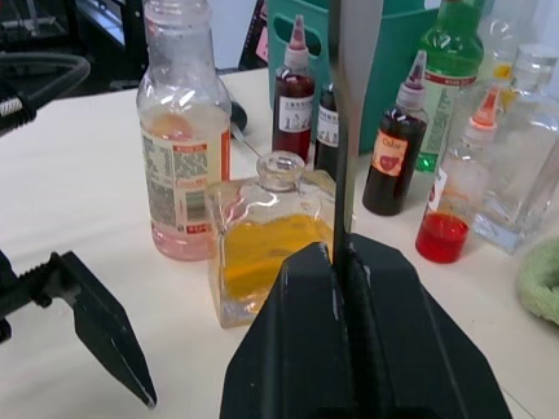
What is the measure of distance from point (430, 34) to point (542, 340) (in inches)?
10.99

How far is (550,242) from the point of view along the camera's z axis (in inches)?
15.27

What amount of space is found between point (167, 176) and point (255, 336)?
286 mm

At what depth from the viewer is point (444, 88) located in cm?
46.2

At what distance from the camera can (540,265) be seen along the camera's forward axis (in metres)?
0.369

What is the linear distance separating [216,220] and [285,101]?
187 millimetres

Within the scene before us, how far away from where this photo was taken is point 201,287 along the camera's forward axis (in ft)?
1.216

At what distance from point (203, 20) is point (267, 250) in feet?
0.476

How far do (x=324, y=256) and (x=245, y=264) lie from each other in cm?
24.1

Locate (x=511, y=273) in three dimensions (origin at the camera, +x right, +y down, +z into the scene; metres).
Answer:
(0.188, 0.052, 0.405)

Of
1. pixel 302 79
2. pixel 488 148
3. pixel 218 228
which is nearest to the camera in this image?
pixel 218 228

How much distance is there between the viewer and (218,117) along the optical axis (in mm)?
332

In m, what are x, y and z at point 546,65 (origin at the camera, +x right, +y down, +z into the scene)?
(0.195, -0.105, 0.366)

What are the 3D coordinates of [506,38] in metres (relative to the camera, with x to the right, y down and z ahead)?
(0.214, -0.162, 0.473)

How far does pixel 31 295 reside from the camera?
20.0 cm

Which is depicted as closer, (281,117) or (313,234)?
(313,234)

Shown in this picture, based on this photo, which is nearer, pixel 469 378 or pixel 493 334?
pixel 469 378

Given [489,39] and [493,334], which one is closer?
[493,334]

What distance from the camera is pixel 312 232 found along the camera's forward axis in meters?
0.326

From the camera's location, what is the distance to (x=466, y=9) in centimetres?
43.3

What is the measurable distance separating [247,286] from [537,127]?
9.59 inches

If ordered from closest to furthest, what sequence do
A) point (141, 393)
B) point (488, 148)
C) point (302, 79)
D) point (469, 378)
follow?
point (469, 378), point (141, 393), point (488, 148), point (302, 79)

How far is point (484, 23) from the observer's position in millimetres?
463
